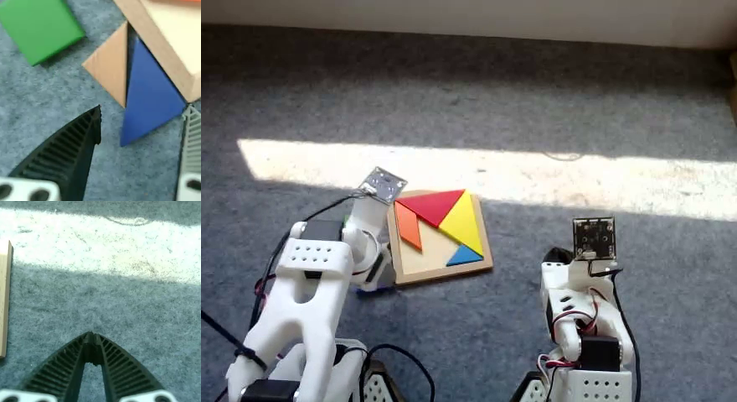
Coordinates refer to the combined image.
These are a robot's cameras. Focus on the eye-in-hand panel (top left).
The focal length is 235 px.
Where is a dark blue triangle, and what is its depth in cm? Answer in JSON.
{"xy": [149, 94], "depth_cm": 12.9}
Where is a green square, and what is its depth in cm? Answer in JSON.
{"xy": [38, 18], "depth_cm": 12.1}
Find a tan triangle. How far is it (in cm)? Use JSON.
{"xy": [110, 64], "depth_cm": 12.6}
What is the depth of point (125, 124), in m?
0.136
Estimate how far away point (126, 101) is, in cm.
13.2
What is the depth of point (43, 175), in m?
0.082
